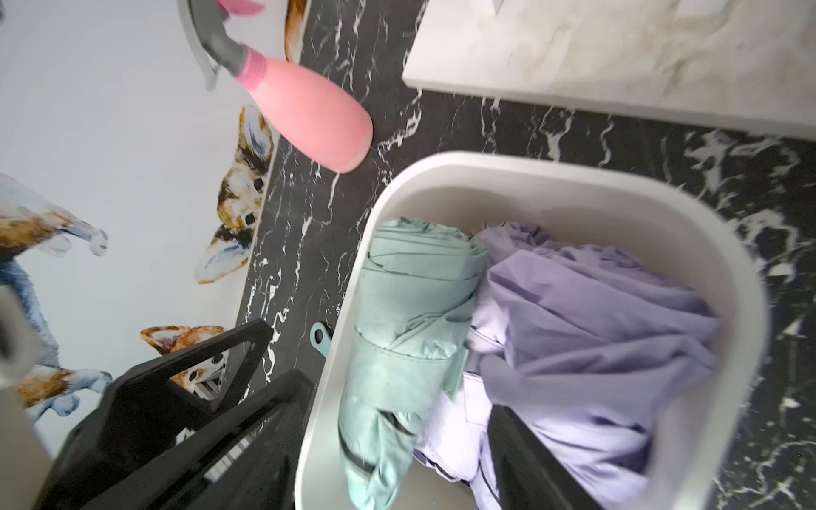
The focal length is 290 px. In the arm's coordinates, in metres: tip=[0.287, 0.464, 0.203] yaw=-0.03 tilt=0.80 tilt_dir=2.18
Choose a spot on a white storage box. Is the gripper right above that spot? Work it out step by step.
White storage box: at (460, 190)
Spot straight below the gripper: (465, 378)
Gap right in the image ≈ 0.000 m
Gap up in the image ≈ 0.100 m
Image right, in the arm's axes = (cos(yaw), sin(yaw)) = (cos(-0.03), sin(-0.03)) = (1.000, -0.030)
Image up, in the arm's axes = (-sin(yaw), cos(yaw)) = (0.030, 1.000)
Move = gap right · image right + gap up · image up = 0.000 · (1.000, -0.030) + 0.100 · (0.030, 1.000) = (0.003, 0.100) m
New position = tip + move = (0.287, 0.464) + (0.003, 0.100) = (0.290, 0.564) m
Length of the move = √(0.003² + 0.100²) = 0.100 m
Lined up (within 0.02 m)? 0.100 ≥ 0.02, so no
